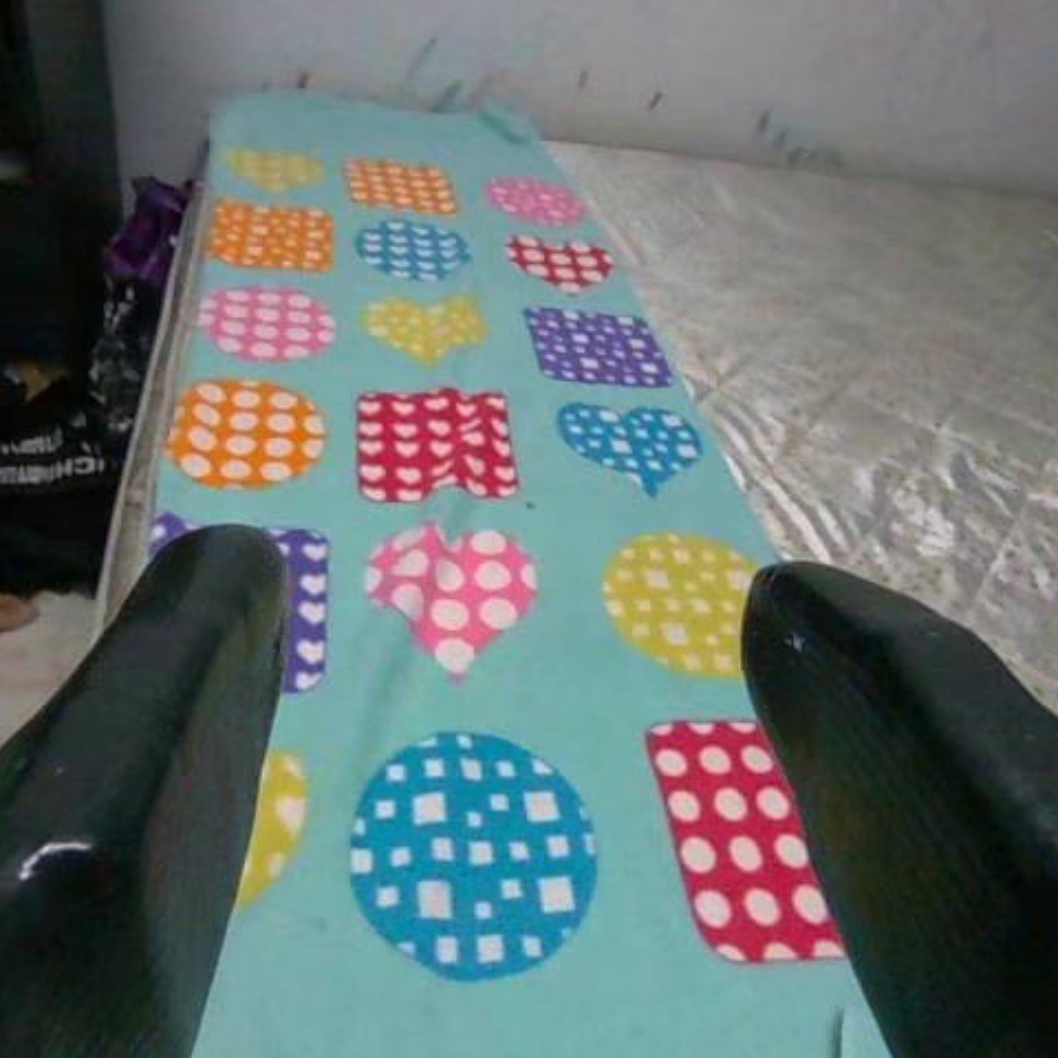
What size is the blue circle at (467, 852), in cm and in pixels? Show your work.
Physical size ≈ 12.7 cm
Edges: (364, 789), (580, 922)
Apparent size = √((580 - 364)² + (922 - 789)²) = 254 px
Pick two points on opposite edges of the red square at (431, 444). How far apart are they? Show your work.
Physical size ≈ 12.6 cm
Edges: (357, 448), (511, 441)
Apparent size = √((511 - 357)² + (448 - 441)²) = 154 px
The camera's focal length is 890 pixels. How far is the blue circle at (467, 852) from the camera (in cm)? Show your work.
Depth = focal length · physical size / apparent size = 890 · 12.7 / 254 = 44.5 cm
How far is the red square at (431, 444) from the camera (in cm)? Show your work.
Depth = focal length · physical size / apparent size = 890 · 12.6 / 154 = 72.8 cm
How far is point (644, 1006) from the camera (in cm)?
40.9
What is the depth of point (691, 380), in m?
0.853
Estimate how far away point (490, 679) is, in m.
0.542
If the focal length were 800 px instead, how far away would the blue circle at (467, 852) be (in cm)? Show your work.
Depth = focal length · physical size / apparent size = 800 · 12.7 / 254 = 40.0 cm
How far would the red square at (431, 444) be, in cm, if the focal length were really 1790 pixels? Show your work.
Depth = focal length · physical size / apparent size = 1790 · 12.6 / 154 = 146.5 cm
